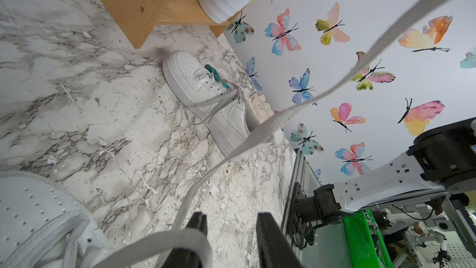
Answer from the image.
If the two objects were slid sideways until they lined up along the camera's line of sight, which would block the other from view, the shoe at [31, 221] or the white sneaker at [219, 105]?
the shoe
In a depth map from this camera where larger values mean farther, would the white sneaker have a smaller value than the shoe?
no
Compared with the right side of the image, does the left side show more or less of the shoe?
more
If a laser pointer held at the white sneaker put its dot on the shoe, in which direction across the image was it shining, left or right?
left
